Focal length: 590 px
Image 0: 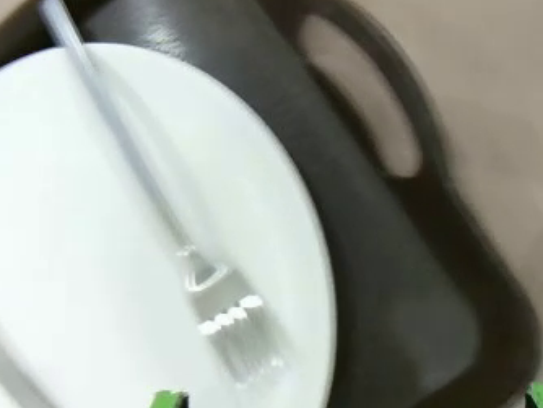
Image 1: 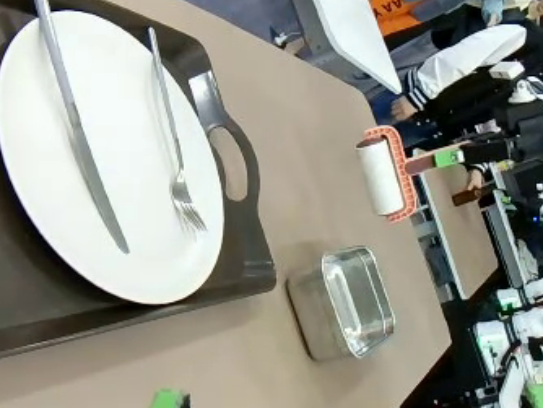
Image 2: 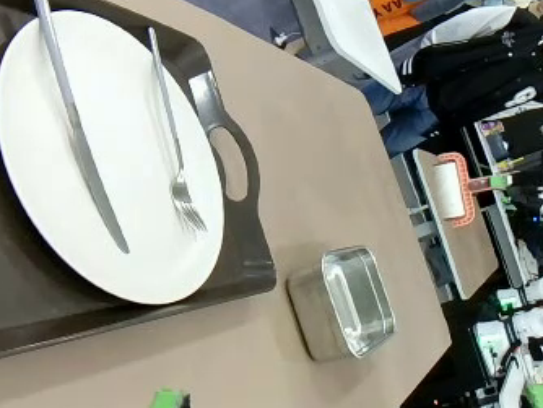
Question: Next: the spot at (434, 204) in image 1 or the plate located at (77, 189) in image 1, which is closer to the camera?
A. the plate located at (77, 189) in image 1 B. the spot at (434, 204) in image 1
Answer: A.

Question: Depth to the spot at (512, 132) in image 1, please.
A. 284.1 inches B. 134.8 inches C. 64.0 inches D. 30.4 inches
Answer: D.

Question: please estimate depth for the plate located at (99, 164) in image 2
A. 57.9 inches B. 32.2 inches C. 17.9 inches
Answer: C.

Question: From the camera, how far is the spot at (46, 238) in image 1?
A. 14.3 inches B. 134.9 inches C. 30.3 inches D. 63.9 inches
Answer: A.

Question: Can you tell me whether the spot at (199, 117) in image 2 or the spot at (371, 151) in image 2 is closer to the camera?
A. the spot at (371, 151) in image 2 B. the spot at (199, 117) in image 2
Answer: B.

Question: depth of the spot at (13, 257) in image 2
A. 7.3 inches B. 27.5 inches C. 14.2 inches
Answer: C.

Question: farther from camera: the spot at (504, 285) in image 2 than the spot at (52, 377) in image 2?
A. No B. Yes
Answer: B.

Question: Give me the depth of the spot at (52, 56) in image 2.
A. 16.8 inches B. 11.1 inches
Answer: A.

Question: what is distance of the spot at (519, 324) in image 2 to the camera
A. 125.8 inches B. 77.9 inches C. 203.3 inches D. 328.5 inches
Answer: B.

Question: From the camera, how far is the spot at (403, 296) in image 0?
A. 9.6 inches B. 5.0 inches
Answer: A.

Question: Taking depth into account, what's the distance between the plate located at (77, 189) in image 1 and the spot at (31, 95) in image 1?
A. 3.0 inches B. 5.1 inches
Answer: A.

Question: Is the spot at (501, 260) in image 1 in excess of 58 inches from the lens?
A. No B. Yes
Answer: B.

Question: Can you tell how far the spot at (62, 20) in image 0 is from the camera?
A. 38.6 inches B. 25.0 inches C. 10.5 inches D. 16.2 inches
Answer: C.

